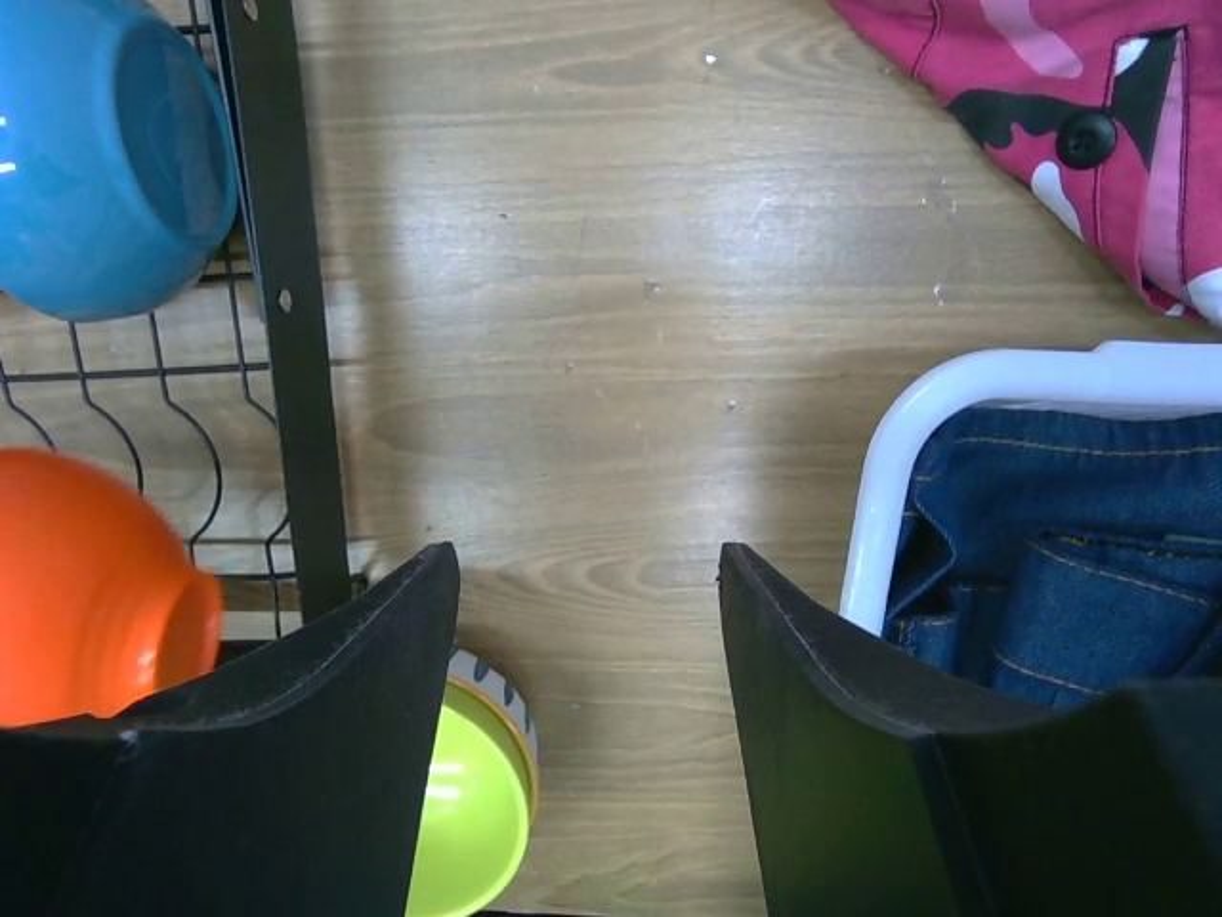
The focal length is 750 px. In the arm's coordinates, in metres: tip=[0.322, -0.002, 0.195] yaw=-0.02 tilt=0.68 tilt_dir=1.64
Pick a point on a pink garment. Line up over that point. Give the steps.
Pink garment: at (1089, 96)
Spot straight below the gripper: (632, 426)
Offset right in the picture ~ 0.159 m
Offset up in the picture ~ 0.119 m
Picture right, in the arm's axes = (cos(yaw), sin(yaw)) = (cos(-0.02), sin(-0.02)) = (1.000, -0.020)
Picture up, in the arm's axes = (-sin(yaw), cos(yaw)) = (0.020, 1.000)
Move = offset right * picture right + offset up * picture up = 0.159 * (1.000, -0.020) + 0.119 * (0.020, 1.000) = (0.161, 0.116) m
Target = tip + move = (0.322, -0.002) + (0.161, 0.116) = (0.483, 0.114) m
Distance to move = sqrt(0.161**2 + 0.116**2) = 0.198 m
Lined up before moving (within 0.02 m)? 0.198 >= 0.02, so no
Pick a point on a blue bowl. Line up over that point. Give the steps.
Blue bowl: at (117, 148)
Spot straight below the gripper: (632, 426)
Offset right in the picture ~ -0.144 m
Offset up in the picture ~ 0.097 m
Picture right, in the arm's axes = (cos(yaw), sin(yaw)) = (cos(-0.02), sin(-0.02)) = (1.000, -0.020)
Picture up, in the arm's axes = (-sin(yaw), cos(yaw)) = (0.020, 1.000)
Move = offset right * picture right + offset up * picture up = -0.144 * (1.000, -0.020) + 0.097 * (0.020, 1.000) = (-0.142, 0.100) m
Target = tip + move = (0.322, -0.002) + (-0.142, 0.100) = (0.180, 0.098) m
Distance to move = sqrt((-0.142)**2 + 0.100**2) = 0.174 m
Lined up before moving (within 0.02 m)? 0.174 >= 0.02, so no
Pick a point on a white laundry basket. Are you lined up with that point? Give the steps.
White laundry basket: at (1131, 381)
Spot straight below the gripper: (632, 426)
Offset right in the picture ~ 0.145 m
Offset up in the picture ~ 0.028 m
Picture right, in the arm's axes = (cos(yaw), sin(yaw)) = (cos(-0.02), sin(-0.02)) = (1.000, -0.020)
Picture up, in the arm's axes = (-sin(yaw), cos(yaw)) = (0.020, 1.000)
Move = offset right * picture right + offset up * picture up = 0.145 * (1.000, -0.020) + 0.028 * (0.020, 1.000) = (0.146, 0.025) m
Target = tip + move = (0.322, -0.002) + (0.146, 0.025) = (0.468, 0.023) m
Distance to move = sqrt(0.146**2 + 0.025**2) = 0.148 m
Lined up (within 0.02 m)? 0.148 >= 0.02, so no
